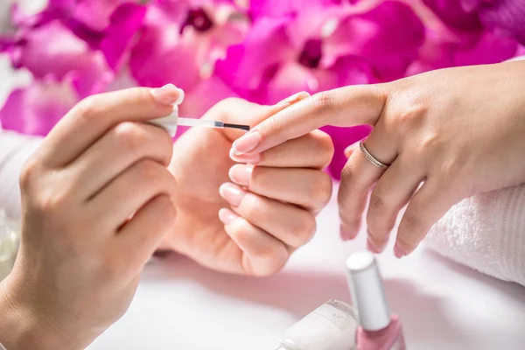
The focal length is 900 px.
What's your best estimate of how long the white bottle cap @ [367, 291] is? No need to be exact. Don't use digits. three centimetres
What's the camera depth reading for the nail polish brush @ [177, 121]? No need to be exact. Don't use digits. forty-one centimetres
